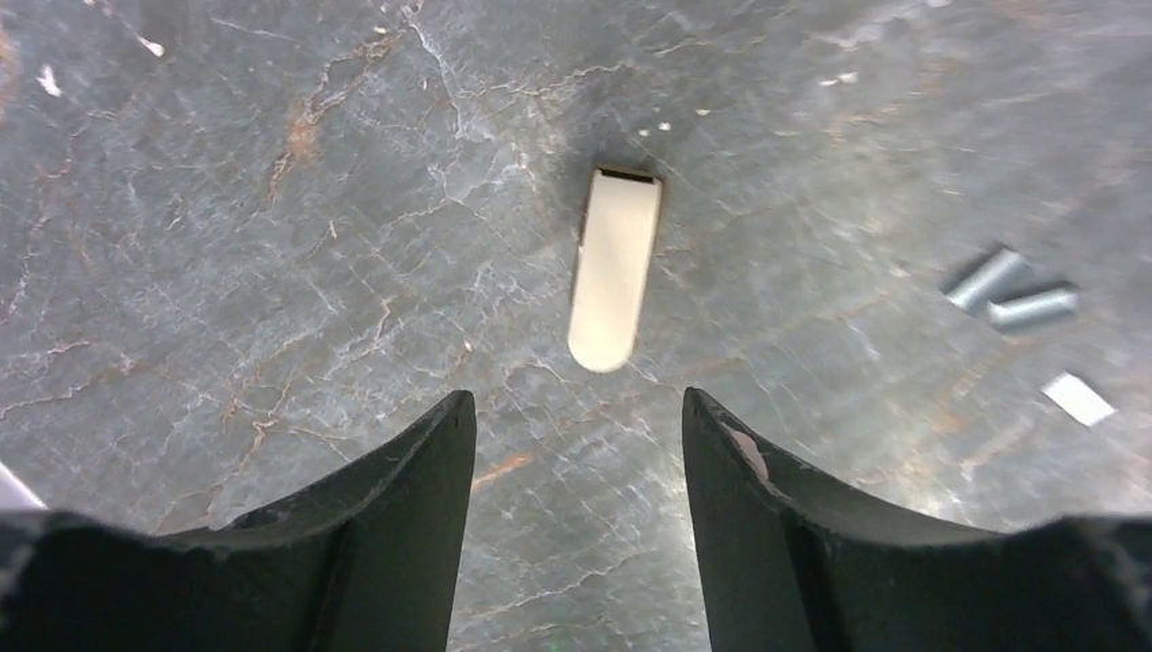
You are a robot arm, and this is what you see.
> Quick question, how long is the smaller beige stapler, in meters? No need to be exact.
About 0.07 metres.
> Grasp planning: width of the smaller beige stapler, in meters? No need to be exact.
About 0.02 metres.
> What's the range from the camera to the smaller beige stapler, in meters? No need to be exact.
About 0.19 metres.
